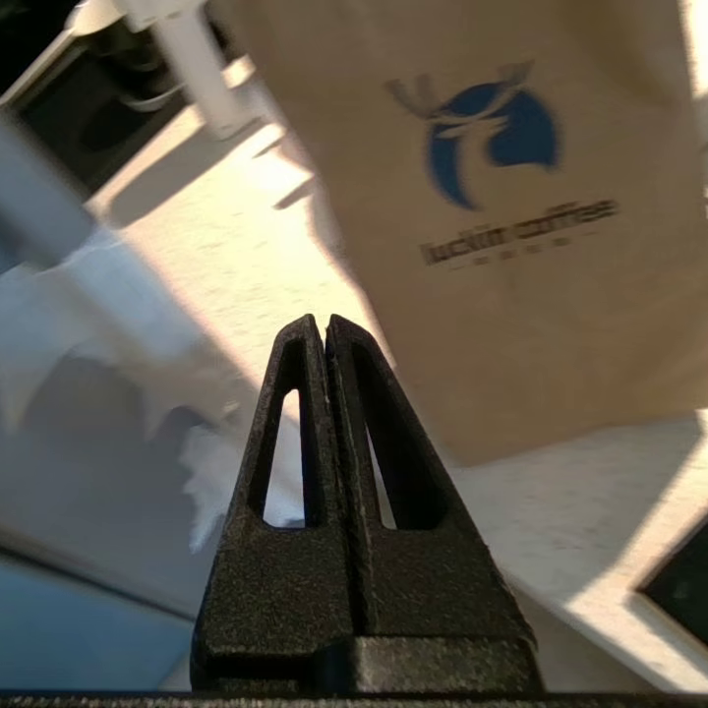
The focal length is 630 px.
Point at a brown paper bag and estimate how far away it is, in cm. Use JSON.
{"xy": [488, 114], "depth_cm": 21.9}
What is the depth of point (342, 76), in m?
0.22
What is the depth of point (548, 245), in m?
0.24
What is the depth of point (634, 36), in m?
0.19
